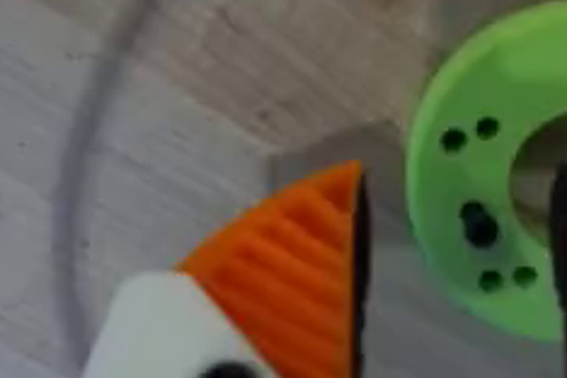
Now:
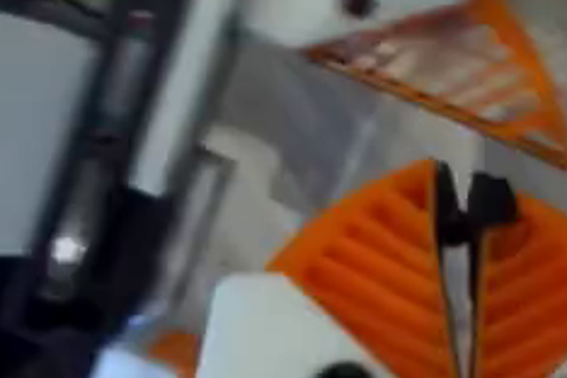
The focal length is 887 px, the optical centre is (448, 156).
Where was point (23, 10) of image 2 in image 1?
out of view
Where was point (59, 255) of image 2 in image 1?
out of view
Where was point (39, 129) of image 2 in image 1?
out of view
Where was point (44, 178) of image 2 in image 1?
out of view
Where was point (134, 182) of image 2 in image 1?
out of view
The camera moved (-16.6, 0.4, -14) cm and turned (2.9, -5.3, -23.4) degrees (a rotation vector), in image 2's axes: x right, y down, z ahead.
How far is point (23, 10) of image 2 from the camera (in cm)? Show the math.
In image 1: out of view, so can't triangulate
Depth by eye ~ 23.4 cm
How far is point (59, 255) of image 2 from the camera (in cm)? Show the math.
In image 1: out of view, so can't triangulate
Depth by eye ~ 22.0 cm
